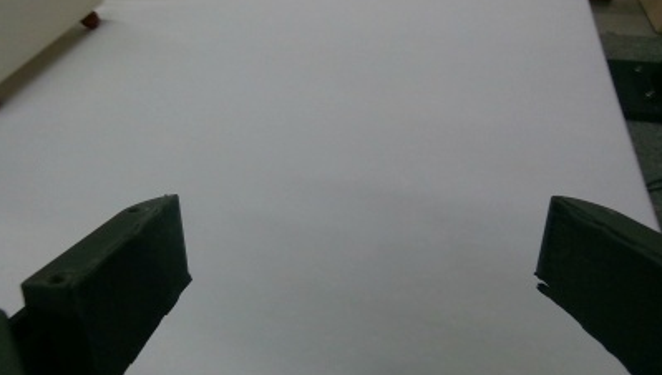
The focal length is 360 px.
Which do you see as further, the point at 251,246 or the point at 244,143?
the point at 244,143

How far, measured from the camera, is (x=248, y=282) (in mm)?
170

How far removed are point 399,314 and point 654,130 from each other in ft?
4.40

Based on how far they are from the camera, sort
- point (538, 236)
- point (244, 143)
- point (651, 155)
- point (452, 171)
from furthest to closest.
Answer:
point (651, 155)
point (244, 143)
point (452, 171)
point (538, 236)

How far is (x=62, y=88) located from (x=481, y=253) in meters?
0.33

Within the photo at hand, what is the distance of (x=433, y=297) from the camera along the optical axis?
15.7 cm

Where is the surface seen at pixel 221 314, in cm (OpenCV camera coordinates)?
(-4.9, 5.7, 16.2)

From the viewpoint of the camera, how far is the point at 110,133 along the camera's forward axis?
0.25 metres

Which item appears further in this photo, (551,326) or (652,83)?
(652,83)

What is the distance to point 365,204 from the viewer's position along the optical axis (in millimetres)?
191

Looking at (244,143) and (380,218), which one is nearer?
(380,218)

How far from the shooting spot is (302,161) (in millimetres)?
215

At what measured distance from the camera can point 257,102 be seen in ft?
0.83

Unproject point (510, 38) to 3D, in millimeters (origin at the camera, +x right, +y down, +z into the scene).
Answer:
(137, -114, 273)

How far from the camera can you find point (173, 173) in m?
0.22

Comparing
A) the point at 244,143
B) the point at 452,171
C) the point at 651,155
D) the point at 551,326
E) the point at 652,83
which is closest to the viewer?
the point at 551,326

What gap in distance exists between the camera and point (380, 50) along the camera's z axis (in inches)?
10.99

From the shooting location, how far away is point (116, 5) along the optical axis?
37.8 cm

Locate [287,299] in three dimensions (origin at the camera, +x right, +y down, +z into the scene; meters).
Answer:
(-0.019, 0.051, 0.163)

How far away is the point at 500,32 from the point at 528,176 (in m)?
0.15

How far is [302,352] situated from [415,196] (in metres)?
0.09

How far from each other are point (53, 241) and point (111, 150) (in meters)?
0.07

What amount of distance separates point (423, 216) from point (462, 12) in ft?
0.70
